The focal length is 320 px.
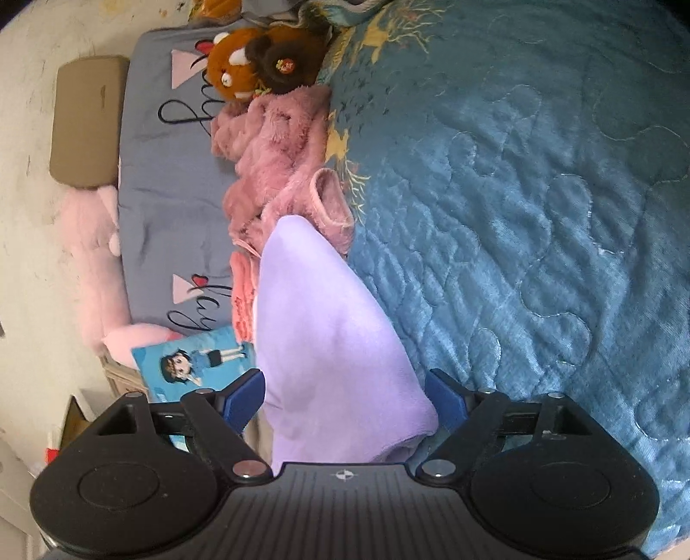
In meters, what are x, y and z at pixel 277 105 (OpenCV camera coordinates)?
(-0.078, -0.231, 0.322)

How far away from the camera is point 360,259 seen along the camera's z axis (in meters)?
0.238

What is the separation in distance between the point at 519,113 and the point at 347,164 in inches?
7.49

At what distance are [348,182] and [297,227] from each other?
78 mm

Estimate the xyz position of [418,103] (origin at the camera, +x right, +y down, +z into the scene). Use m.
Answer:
(0.046, -0.122, 0.167)

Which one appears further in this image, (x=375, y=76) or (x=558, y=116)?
(x=375, y=76)

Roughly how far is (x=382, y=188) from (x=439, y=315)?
104 millimetres

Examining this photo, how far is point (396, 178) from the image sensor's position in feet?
0.641

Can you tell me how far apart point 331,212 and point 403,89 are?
4.56 inches

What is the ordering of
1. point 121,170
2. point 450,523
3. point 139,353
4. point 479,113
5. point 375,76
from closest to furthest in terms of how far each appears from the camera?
point 450,523, point 479,113, point 375,76, point 121,170, point 139,353

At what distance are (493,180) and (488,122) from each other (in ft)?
0.096

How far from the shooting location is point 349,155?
0.881 ft

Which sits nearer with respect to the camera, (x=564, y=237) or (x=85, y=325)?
(x=564, y=237)

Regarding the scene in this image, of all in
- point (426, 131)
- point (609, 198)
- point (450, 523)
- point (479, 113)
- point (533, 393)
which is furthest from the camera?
point (426, 131)

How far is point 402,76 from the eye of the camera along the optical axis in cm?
18.2

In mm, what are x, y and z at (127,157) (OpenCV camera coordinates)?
(-548, -365, 615)

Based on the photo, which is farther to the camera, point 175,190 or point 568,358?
point 175,190

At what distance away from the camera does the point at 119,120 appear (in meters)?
0.567

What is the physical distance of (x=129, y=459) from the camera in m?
0.051

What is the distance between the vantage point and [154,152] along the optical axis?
61.6 cm

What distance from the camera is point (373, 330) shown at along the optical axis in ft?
0.494

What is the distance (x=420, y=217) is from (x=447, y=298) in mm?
50

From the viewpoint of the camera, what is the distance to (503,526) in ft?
0.127
